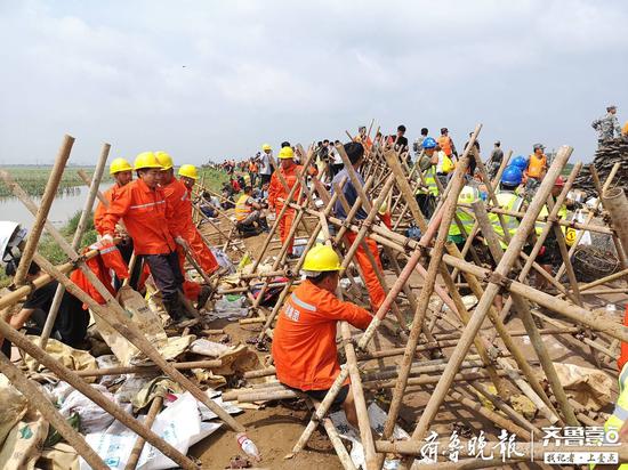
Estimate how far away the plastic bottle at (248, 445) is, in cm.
372.6
